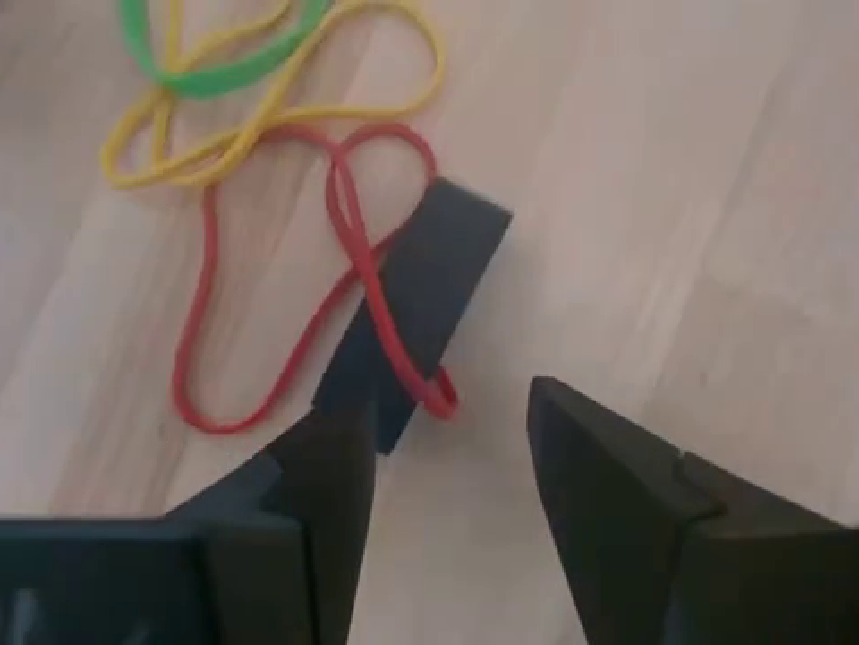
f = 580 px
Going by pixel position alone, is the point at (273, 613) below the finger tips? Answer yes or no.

Yes

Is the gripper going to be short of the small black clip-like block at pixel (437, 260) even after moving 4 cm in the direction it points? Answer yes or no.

No

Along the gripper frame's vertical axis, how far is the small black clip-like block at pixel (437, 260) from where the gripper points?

Up: 2.5 cm

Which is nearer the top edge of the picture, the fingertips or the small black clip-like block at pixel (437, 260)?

The small black clip-like block at pixel (437, 260)

